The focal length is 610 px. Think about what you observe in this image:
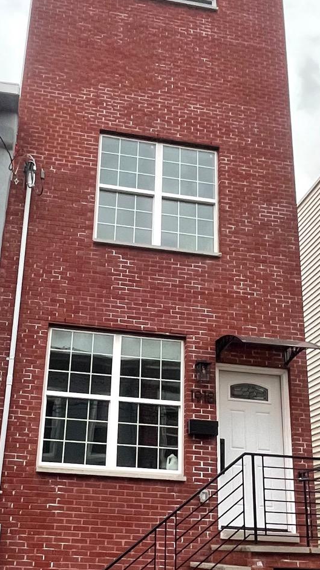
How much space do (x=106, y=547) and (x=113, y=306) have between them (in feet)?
9.98

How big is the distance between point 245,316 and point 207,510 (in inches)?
106

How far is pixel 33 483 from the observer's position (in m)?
6.98

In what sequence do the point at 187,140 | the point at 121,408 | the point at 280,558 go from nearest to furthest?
1. the point at 280,558
2. the point at 121,408
3. the point at 187,140

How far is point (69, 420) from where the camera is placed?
7496 mm

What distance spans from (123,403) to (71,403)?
0.68m

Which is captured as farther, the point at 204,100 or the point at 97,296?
the point at 204,100

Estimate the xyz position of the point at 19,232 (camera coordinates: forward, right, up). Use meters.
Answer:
(8.22, -1.88, 0.69)

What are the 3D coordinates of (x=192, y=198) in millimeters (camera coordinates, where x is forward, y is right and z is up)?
(9207, 463, 1244)

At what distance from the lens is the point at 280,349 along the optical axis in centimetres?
846

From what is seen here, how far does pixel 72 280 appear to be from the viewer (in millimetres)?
8130

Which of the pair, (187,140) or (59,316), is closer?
(59,316)

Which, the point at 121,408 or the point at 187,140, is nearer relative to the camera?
the point at 121,408

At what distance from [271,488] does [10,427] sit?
3.33m

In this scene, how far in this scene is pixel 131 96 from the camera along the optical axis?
9.57 meters

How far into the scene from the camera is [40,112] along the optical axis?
29.8 feet

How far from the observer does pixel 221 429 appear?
800 cm

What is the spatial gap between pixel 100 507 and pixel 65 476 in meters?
0.56

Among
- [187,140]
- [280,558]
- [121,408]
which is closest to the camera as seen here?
[280,558]

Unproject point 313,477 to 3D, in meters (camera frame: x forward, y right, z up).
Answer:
(7.94, 2.02, -2.53)

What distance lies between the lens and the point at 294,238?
367 inches

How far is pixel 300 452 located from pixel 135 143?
16.5 ft

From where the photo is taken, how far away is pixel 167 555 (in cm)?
703
